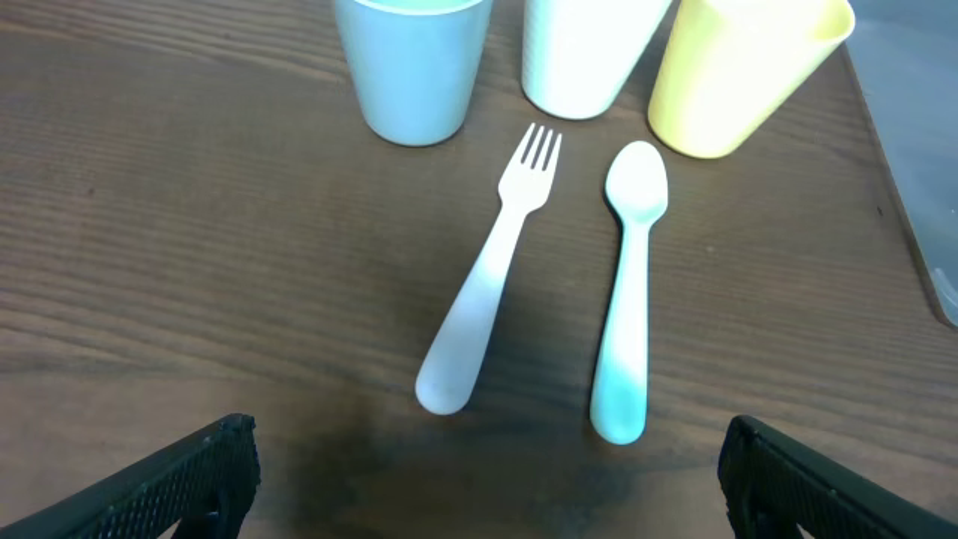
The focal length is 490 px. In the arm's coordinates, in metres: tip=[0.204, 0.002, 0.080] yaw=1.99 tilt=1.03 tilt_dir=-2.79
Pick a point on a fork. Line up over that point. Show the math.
Fork: pixel (446, 376)
Spot straight below the gripper: (449, 505)
Offset right in the picture ≈ -0.003 m
Offset up in the picture ≈ 0.046 m
Picture right, in the arm's axes = (cos(yaw), sin(yaw)) = (cos(1.99), sin(1.99)) = (-0.407, 0.913)
Picture up, in the arm's axes = (-sin(yaw), cos(yaw)) = (-0.913, -0.407)
Move = offset right × picture right + offset up × picture up = -0.003 × (-0.407, 0.913) + 0.046 × (-0.913, -0.407) = (-0.041, -0.021) m
Goal = tip + move = (0.204, 0.002) + (-0.041, -0.021) = (0.163, -0.019) m
Distance to move = √((-0.041)² + (-0.021)²) = 0.046 m
Already lined up (within 0.02 m)? 0.046 ≥ 0.02, so no
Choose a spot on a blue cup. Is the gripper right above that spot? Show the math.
Blue cup: pixel (413, 39)
Spot straight below the gripper: (449, 505)
Offset right in the picture ≈ -0.026 m
Offset up in the picture ≈ 0.161 m
Picture right, in the arm's axes = (cos(yaw), sin(yaw)) = (cos(1.99), sin(1.99)) = (-0.407, 0.913)
Picture up, in the arm's axes = (-sin(yaw), cos(yaw)) = (-0.913, -0.407)
Move = offset right × picture right + offset up × picture up = -0.026 × (-0.407, 0.913) + 0.161 × (-0.913, -0.407) = (-0.136, -0.089) m
Goal = tip + move = (0.204, 0.002) + (-0.136, -0.089) = (0.068, -0.087) m
Distance to move = √((-0.136)² + (-0.089)²) = 0.163 m
Lined up (within 0.02 m)? 0.163 ≥ 0.02, so no
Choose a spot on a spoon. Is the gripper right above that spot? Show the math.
Spoon: pixel (636, 184)
Spot straight below the gripper: (449, 505)
Offset right in the picture ≈ 0.091 m
Offset up in the picture ≈ 0.152 m
Picture right, in the arm's axes = (cos(yaw), sin(yaw)) = (cos(1.99), sin(1.99)) = (-0.407, 0.913)
Picture up, in the arm's axes = (-sin(yaw), cos(yaw)) = (-0.913, -0.407)
Move = offset right × picture right + offset up × picture up = 0.091 × (-0.407, 0.913) + 0.152 × (-0.913, -0.407) = (-0.176, 0.021) m
Goal = tip + move = (0.204, 0.002) + (-0.176, 0.021) = (0.028, 0.023) m
Distance to move = √((-0.176)² + 0.021²) = 0.177 m
Lined up (within 0.02 m)? 0.177 ≥ 0.02, so no
